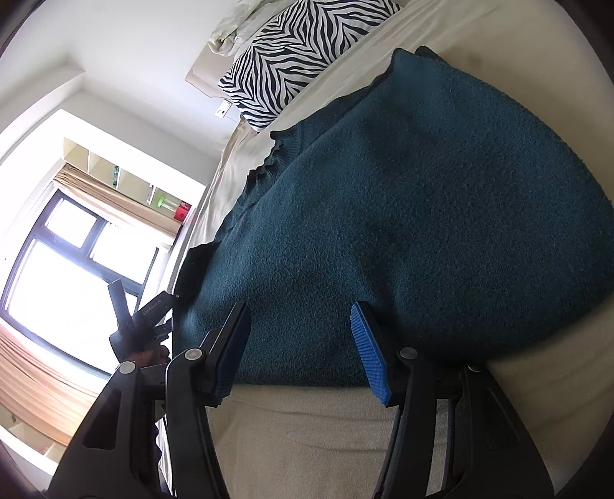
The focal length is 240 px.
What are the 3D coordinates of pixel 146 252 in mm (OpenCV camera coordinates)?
(-1959, 15, 2496)

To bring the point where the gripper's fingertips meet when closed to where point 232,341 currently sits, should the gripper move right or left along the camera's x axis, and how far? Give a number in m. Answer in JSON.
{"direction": "left", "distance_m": 0.030}

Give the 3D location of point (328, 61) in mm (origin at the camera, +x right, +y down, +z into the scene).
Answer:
(62, -491, 466)

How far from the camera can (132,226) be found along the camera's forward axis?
2.21 meters

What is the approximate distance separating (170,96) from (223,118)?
2.116 feet

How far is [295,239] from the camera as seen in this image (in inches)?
7.37

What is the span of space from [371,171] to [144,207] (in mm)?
2855

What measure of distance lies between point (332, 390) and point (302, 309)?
2.31 inches

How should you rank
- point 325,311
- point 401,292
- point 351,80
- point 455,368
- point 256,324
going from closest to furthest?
point 455,368, point 401,292, point 325,311, point 256,324, point 351,80

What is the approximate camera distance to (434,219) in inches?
4.01

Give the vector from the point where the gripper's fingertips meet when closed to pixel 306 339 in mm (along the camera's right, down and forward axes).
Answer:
(0, 21, 18)

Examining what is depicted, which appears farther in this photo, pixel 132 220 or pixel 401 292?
pixel 132 220

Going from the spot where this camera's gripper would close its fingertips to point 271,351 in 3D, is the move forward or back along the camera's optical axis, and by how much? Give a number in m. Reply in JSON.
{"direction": "forward", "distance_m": 0.039}

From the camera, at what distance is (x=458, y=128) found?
3.94 inches

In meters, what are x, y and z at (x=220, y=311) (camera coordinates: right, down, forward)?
(-0.094, 0.068, 0.252)

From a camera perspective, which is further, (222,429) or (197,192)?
(197,192)

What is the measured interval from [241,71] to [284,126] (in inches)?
13.65

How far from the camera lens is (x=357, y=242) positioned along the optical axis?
13.7 cm

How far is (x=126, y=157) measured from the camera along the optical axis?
1.83 m

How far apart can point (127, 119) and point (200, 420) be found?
2.96 meters

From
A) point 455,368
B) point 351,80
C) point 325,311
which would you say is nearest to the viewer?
point 455,368

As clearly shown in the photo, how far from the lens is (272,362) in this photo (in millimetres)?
162

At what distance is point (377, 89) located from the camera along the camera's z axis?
0.18 metres

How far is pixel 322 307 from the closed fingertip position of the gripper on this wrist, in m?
0.02

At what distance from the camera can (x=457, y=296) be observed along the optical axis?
8.2 centimetres

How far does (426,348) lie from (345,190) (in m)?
0.12

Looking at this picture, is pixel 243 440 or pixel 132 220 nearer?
pixel 243 440
